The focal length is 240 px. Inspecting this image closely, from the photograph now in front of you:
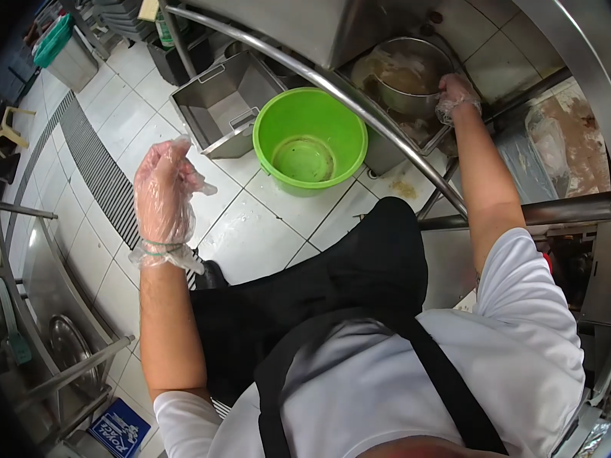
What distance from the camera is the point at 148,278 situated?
0.225 meters

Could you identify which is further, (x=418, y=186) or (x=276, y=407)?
(x=418, y=186)

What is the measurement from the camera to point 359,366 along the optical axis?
228 mm

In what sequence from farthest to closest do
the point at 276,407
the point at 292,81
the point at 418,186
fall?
the point at 418,186 → the point at 292,81 → the point at 276,407

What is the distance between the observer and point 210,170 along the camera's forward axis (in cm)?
82.1

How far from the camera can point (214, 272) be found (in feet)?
2.541

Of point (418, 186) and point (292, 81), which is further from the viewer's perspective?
point (418, 186)

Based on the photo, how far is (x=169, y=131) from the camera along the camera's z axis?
82.2 centimetres

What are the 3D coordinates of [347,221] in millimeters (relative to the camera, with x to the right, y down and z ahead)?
(155, -27, 856)

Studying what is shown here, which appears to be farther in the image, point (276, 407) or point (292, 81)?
point (292, 81)

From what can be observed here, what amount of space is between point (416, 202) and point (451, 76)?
0.624m

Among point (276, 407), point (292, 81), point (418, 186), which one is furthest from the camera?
point (418, 186)

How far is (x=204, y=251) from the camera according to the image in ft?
2.658

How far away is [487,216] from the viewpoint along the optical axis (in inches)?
9.76

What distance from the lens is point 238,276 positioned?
820 mm

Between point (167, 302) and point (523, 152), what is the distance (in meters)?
0.947

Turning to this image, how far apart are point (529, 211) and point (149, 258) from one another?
1.804 feet

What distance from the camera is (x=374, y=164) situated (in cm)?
83.6

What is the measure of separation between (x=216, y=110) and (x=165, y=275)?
0.834 metres

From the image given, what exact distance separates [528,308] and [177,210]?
0.363m

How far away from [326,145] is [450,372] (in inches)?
31.62

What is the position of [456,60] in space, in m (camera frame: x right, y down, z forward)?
(0.562, -0.658, 0.586)

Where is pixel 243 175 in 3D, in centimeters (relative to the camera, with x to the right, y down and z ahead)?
(-23.4, -19.9, 83.9)
